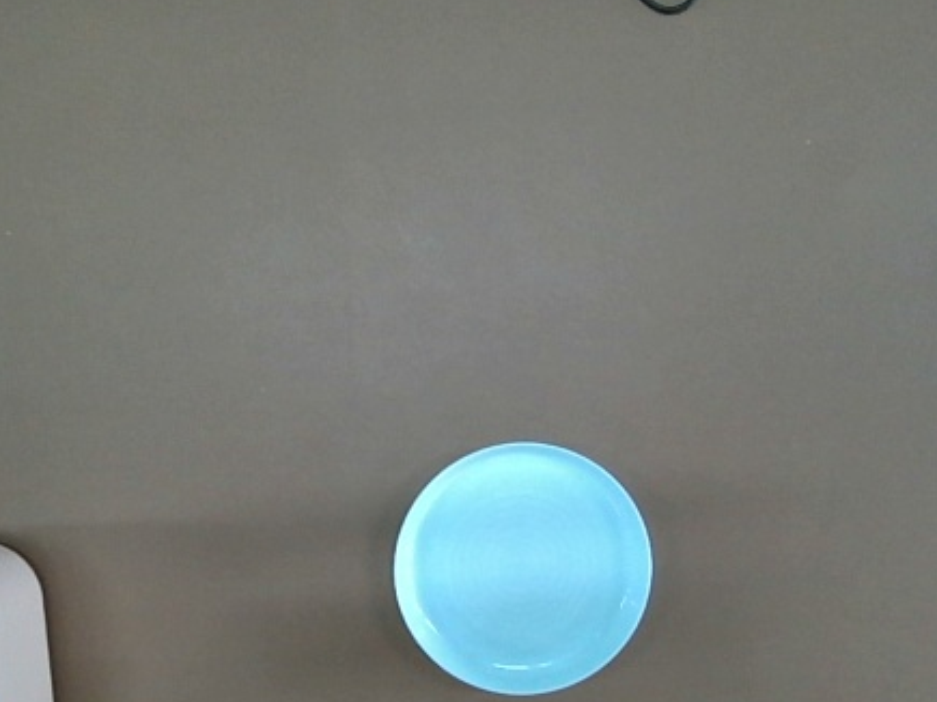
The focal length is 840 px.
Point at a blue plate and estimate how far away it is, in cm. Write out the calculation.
Location: (524, 545)
Edge pixels: (395, 569), (651, 569)
Size in the image = 651 - 395 = 256 px
Real size ≈ 18.4 cm
Depth = focal length × real size / size in the image = 840 × 18.4 / 256 = 60.4 cm
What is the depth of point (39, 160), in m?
0.587
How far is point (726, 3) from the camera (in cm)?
57.9
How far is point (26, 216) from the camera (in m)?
0.591
